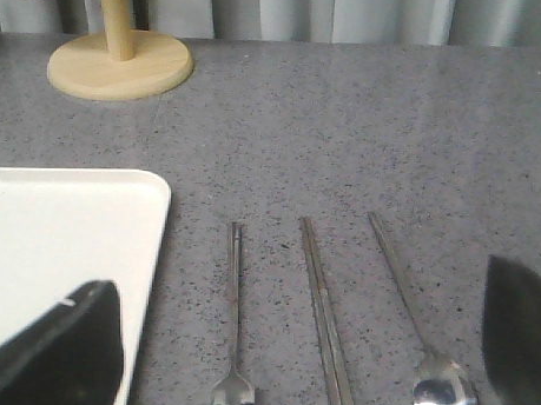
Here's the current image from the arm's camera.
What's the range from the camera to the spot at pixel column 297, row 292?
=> 38.9 centimeters
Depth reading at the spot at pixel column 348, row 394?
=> 32.8 centimeters
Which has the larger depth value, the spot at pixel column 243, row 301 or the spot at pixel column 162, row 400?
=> the spot at pixel column 243, row 301
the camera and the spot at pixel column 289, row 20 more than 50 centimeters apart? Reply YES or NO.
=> YES
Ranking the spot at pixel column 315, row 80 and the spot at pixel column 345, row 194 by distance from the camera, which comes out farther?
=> the spot at pixel column 315, row 80
